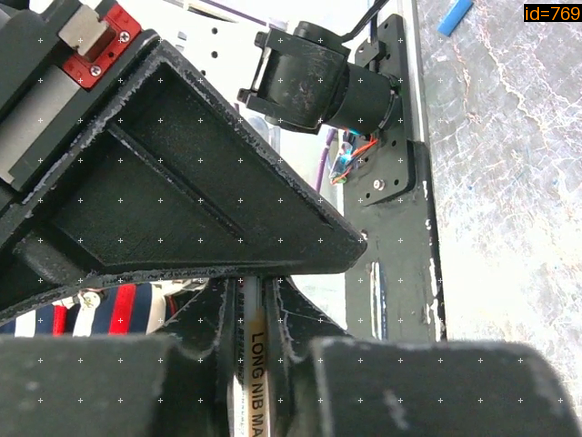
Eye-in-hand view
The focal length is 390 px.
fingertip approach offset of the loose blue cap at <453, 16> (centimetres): 27
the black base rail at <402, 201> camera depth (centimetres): 36
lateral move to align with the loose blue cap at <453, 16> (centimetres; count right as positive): +17
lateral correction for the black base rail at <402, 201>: right
